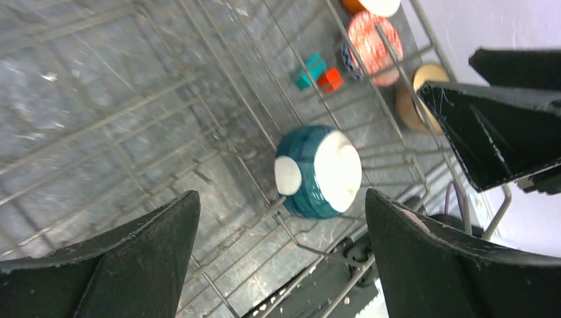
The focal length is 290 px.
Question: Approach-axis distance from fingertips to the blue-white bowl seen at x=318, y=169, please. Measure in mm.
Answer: 97 millimetres

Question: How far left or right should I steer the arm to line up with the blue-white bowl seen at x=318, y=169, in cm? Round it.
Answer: right 4 centimetres

